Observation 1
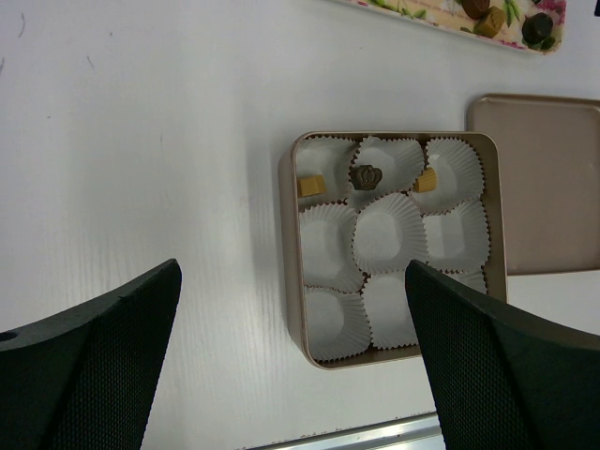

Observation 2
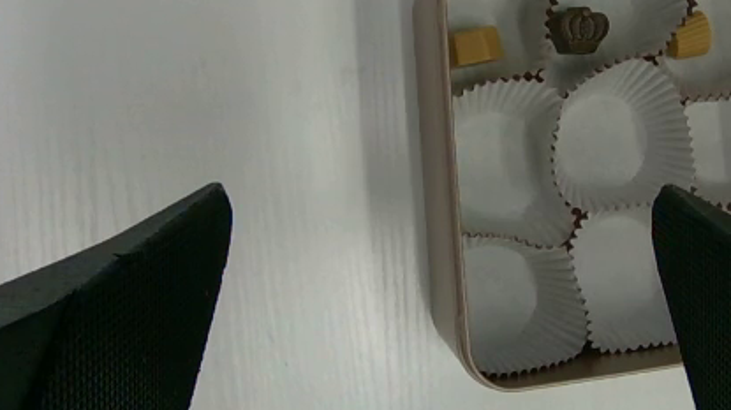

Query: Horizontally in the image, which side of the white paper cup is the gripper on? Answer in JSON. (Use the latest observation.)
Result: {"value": "left"}
